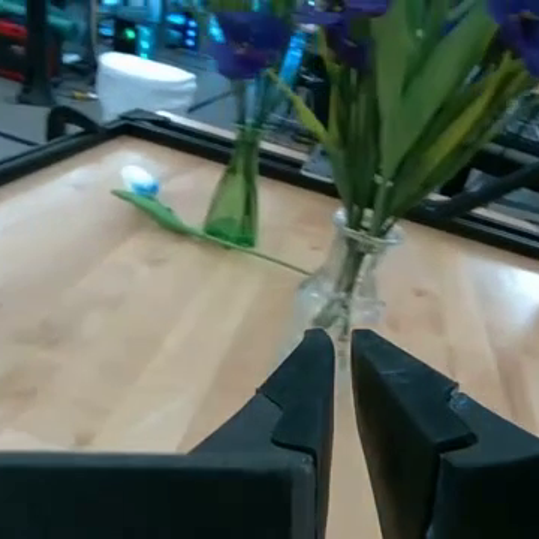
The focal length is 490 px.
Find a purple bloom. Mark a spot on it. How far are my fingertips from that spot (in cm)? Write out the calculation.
Where the fingertips would meet: at (339, 359), depth: about 11.0 cm
Purple bloom: at (255, 30), depth: about 17.8 cm
Forward = object depth - fingertip depth = 17.8 - 11.0 = 6.8 cm
Right of the fingertips: about -2.5 cm
Down from the fingertips: about -10.9 cm
Straight-line distance = sqrt(forward^2 + right^2 + down^2) = sqrt(6.8^2 + (-2.5)^2 + (-10.9)^2) = 13.1 cm
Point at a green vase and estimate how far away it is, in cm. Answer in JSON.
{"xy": [228, 222], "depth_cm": 52.2}
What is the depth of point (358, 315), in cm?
34.6
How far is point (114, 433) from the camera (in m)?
0.294
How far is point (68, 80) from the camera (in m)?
3.893
